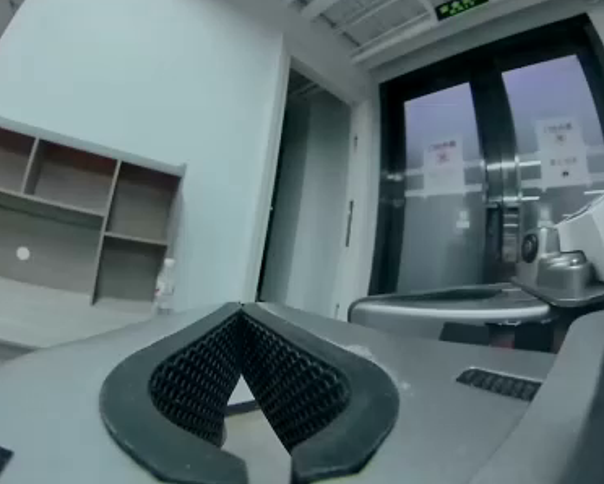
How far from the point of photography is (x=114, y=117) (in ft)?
2.253

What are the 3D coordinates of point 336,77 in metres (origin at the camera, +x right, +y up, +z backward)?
(0.321, 1.191, -1.598)

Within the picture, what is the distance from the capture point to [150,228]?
86.9 centimetres

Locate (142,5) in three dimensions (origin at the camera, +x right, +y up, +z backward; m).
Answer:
(-0.678, 1.078, -0.627)

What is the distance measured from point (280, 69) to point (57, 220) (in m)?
1.384

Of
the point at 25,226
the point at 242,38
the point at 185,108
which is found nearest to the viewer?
the point at 25,226

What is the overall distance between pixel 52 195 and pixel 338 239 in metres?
2.019

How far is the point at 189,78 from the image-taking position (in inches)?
34.27

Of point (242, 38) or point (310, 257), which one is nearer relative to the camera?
point (242, 38)

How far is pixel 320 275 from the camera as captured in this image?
7.536 feet

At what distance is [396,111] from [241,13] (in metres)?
1.603

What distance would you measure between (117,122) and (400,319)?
3.508 feet

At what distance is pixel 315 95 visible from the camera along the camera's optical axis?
2.397m

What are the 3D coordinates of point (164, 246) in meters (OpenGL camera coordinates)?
(-0.519, -0.034, -0.855)

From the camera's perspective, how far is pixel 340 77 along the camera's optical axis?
5.337 ft

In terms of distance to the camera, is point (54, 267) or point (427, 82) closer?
point (54, 267)

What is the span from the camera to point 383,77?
1.979 metres

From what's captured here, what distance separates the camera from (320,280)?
90.49 inches

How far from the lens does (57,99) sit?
1.680ft

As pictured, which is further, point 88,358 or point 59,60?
point 59,60

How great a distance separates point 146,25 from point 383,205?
2055 millimetres

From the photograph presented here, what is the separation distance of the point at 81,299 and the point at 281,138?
2.542m

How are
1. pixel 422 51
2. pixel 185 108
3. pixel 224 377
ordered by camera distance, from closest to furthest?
pixel 224 377 < pixel 185 108 < pixel 422 51
